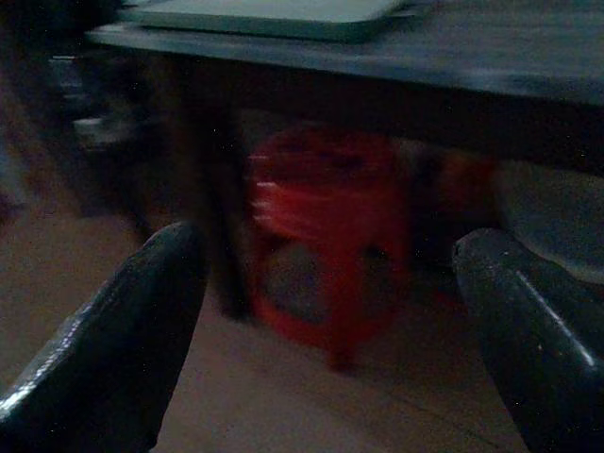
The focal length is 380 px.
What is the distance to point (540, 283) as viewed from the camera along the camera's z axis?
7.1 centimetres

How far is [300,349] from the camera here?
2.827 feet

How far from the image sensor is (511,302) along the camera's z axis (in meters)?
0.074

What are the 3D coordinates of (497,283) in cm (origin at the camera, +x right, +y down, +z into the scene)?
(4.0, 1.3, 7.8)

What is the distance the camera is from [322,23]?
41.0cm

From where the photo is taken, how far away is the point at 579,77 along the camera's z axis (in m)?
0.310

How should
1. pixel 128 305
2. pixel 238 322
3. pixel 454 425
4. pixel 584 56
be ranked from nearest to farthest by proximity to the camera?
pixel 128 305, pixel 584 56, pixel 454 425, pixel 238 322

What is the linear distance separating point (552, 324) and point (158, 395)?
71 mm

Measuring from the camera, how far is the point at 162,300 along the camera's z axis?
7.3cm

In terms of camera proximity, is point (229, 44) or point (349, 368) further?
point (349, 368)

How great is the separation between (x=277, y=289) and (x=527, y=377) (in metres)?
0.879

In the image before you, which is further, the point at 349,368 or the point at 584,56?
the point at 349,368

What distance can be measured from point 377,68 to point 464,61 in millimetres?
79

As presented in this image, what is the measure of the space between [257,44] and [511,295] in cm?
43.5

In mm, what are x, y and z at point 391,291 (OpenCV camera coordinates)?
(203, 162, 888)

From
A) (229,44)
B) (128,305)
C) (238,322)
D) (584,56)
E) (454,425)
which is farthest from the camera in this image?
(238,322)

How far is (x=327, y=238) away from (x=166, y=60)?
35.0 centimetres

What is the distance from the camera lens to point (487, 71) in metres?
0.335

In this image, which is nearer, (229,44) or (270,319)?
(229,44)

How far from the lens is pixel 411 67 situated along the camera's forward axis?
14.04 inches

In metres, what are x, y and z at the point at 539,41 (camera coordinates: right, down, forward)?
(0.233, -0.178, 0.378)

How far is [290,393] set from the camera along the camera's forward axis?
80.0cm

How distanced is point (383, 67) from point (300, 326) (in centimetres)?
57.2
